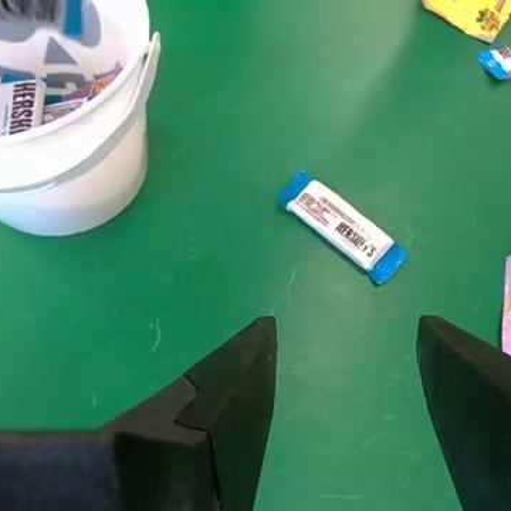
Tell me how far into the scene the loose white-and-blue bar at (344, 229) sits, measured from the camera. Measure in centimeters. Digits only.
31.3
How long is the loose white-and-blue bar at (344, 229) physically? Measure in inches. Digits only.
3.7
